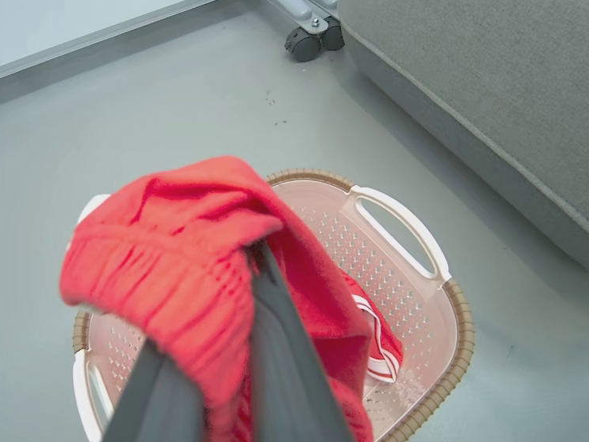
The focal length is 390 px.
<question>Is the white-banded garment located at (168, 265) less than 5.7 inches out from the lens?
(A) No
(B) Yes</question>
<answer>B</answer>
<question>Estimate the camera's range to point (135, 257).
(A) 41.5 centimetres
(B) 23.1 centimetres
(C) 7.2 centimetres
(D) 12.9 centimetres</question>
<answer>C</answer>
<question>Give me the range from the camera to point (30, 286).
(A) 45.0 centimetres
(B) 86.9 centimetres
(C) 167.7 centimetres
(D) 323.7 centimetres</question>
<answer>A</answer>
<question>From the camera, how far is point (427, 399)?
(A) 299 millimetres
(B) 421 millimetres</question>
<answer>A</answer>
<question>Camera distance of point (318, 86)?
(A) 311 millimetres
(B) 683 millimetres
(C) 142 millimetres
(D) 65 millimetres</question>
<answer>B</answer>
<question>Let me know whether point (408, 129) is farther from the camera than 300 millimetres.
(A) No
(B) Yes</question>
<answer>B</answer>
